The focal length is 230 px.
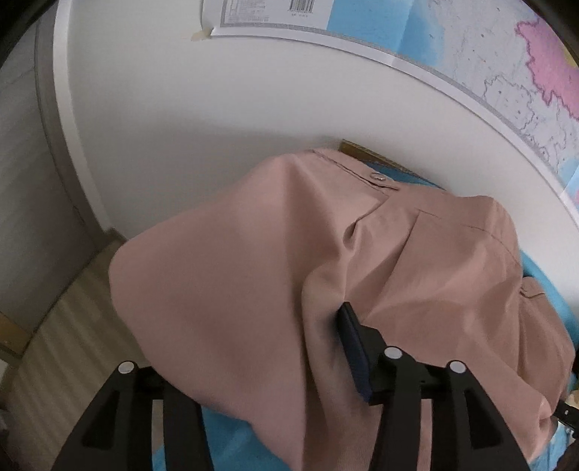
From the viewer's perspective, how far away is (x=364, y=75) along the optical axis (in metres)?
0.181

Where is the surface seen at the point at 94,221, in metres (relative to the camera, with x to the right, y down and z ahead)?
(-0.898, -0.088, 0.778)

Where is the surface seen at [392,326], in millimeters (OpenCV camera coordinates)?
(56, 48, 108)

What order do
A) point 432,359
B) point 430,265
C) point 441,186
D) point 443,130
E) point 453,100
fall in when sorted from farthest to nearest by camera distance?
point 441,186, point 443,130, point 453,100, point 430,265, point 432,359

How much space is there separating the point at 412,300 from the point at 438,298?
0.022 m

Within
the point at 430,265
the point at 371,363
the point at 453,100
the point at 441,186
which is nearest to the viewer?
the point at 371,363

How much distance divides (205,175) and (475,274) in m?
0.399

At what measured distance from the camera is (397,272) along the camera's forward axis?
124 millimetres

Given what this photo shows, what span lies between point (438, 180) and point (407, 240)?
13.0 cm

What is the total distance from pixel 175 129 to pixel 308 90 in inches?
9.72

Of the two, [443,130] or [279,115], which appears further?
[279,115]

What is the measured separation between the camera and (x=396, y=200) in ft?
0.549

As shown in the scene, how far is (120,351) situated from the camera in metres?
0.628

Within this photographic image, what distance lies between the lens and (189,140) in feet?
1.109

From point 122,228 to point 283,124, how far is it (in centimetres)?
94.4

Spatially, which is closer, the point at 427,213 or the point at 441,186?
the point at 427,213

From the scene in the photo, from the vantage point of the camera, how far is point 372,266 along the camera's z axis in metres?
0.129

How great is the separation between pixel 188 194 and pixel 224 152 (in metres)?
0.159

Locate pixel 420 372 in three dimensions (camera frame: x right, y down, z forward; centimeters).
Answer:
(4.5, 4.6, 5.9)

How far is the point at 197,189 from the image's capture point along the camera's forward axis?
0.409 m

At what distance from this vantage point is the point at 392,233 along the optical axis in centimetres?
14.3

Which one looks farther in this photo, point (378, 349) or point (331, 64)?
point (331, 64)

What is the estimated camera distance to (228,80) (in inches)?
9.56
